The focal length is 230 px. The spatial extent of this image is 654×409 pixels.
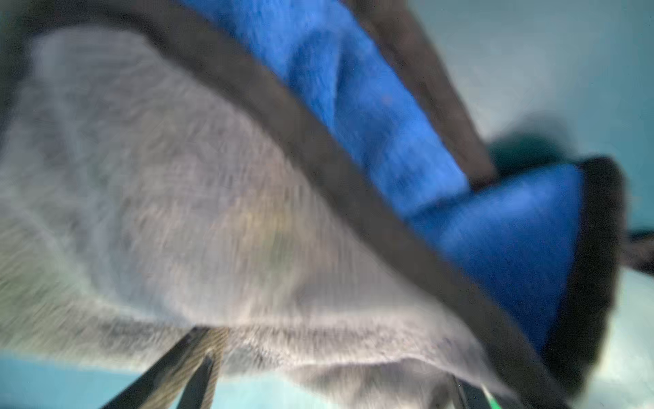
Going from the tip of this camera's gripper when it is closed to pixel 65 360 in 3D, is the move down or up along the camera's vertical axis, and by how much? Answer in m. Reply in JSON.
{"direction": "down", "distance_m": 0.021}

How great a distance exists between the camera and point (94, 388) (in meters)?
0.126

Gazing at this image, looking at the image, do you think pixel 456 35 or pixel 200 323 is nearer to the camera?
pixel 456 35

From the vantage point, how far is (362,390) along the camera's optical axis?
0.123 metres

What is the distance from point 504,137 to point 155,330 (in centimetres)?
16.1

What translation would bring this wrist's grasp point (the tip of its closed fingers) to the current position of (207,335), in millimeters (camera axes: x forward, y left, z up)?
(-11, 45, 2)

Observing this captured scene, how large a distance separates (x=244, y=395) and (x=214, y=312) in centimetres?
9.0

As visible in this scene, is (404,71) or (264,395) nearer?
(404,71)

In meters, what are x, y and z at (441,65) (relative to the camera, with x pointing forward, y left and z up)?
(0.067, -0.034, 0.035)

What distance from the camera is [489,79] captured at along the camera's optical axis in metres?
0.070

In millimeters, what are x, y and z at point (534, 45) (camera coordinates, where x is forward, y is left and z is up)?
(67, -61, 41)

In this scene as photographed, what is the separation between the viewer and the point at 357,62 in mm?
65

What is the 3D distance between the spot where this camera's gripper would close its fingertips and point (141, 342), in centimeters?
8.8

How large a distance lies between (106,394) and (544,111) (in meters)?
0.243

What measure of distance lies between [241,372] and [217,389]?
0.046 meters

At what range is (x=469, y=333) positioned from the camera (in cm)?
7.3

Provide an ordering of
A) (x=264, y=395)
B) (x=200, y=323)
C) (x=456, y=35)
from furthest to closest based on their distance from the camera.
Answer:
(x=264, y=395)
(x=200, y=323)
(x=456, y=35)

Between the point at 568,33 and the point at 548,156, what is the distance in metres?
0.037

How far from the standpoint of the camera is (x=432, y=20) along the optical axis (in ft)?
0.204

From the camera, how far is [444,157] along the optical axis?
0.252 ft

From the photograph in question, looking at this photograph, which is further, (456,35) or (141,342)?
(141,342)

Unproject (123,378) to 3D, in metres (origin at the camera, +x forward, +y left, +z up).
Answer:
(0.123, 0.109, -0.093)

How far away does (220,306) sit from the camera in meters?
0.087

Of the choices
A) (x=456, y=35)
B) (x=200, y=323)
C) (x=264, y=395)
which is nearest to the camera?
(x=456, y=35)

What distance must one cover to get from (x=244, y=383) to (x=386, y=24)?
175mm

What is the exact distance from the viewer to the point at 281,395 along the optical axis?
5.62 inches

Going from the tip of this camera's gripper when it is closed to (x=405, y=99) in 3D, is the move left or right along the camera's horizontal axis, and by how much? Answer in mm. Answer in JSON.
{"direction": "right", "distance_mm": 23}
